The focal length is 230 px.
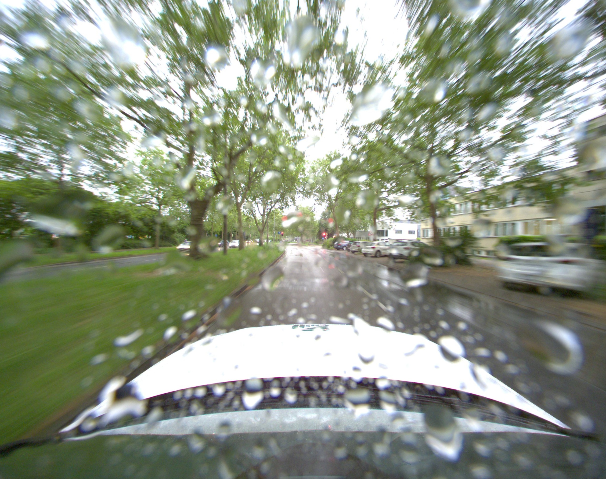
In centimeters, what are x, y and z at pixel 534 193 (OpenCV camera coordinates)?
(1200, -236, 1199)

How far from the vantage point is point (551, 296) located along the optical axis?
19.1ft

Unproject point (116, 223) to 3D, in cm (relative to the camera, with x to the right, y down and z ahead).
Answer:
(-2637, -196, 3137)

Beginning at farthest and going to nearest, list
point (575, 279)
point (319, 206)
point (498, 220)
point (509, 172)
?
1. point (319, 206)
2. point (498, 220)
3. point (509, 172)
4. point (575, 279)

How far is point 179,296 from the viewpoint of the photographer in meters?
4.67

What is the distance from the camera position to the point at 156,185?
11976 millimetres

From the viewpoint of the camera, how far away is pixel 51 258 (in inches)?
618

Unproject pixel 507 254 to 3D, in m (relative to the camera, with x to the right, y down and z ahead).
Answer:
(6.05, 0.48, 6.85)

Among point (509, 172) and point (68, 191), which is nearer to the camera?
point (509, 172)

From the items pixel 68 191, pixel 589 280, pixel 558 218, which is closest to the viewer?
pixel 589 280

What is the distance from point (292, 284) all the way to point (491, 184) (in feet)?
48.9

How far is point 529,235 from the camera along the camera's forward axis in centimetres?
1663

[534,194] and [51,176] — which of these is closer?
[534,194]

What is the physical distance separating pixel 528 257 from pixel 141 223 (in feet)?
149

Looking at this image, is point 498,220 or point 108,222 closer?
point 498,220

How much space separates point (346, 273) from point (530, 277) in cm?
570

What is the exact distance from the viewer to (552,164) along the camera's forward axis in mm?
12130

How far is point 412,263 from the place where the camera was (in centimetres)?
1248

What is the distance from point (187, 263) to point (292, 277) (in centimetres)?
467

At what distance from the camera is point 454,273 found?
33.1 ft

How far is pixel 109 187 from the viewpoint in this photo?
2200 cm

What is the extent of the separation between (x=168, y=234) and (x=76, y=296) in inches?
1813

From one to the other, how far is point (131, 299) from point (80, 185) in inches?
982
